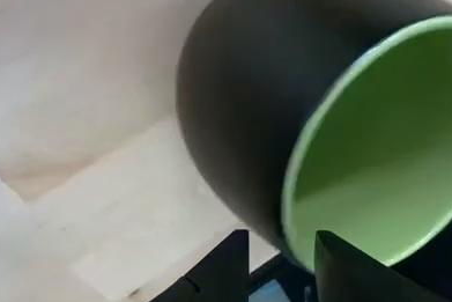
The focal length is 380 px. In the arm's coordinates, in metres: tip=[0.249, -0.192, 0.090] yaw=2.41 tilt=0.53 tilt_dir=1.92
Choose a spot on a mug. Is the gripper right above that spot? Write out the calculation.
Mug: at (368, 57)
Going straight down, the gripper lands at: (281, 240)
Gap right in the picture ≈ 0.021 m
Gap up in the picture ≈ 0.052 m
Picture right, in the arm's axes = (cos(yaw), sin(yaw)) = (cos(2.41), sin(2.41)) = (-0.744, 0.668)
Picture up, in the arm's axes = (-sin(yaw), cos(yaw)) = (-0.668, -0.744)
Move = gap right * picture right + gap up * picture up = 0.021 * (-0.744, 0.668) + 0.052 * (-0.668, -0.744) = (-0.050, -0.025) m
Target = tip + move = (0.249, -0.192) + (-0.050, -0.025) = (0.199, -0.217) m
Distance to move = sqrt((-0.050)^2 + (-0.025)^2) = 0.056 m
Lined up (within 0.02 m)? 0.056 >= 0.02, so no
